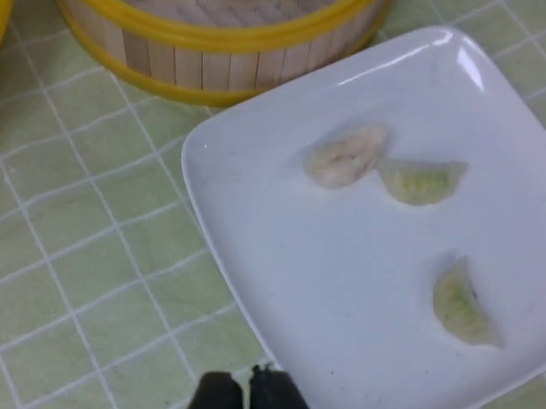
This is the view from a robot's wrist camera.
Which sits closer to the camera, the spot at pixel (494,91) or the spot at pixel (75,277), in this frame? The spot at pixel (75,277)
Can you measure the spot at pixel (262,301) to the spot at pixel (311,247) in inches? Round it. 2 in
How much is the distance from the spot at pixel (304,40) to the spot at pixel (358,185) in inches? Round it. 4 in
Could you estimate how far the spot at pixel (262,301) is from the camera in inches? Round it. 18 in
